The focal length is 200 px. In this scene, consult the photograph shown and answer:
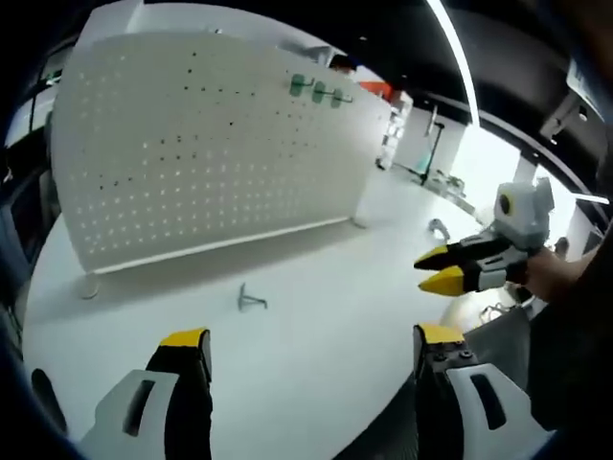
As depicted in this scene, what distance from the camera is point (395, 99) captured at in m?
3.72

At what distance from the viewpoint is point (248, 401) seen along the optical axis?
160mm

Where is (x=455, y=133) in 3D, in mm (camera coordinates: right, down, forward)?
(3799, -2605, 3798)

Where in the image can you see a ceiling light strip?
[457, 48]

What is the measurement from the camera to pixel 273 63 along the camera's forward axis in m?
0.23

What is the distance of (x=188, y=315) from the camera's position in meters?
0.23

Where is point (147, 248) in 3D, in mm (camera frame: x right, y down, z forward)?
(-275, 25, 265)

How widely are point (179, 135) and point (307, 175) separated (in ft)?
0.89

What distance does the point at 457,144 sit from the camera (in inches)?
150.45

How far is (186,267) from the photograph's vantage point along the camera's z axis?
0.978ft

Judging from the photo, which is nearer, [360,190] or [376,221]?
[360,190]

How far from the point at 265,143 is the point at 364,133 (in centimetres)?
26.9

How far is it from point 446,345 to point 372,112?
51.1 centimetres

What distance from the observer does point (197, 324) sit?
0.22 meters

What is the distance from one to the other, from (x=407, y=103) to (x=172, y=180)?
18.038ft

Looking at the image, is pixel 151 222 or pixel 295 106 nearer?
pixel 151 222

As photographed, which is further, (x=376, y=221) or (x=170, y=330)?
(x=376, y=221)

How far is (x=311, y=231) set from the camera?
0.50m
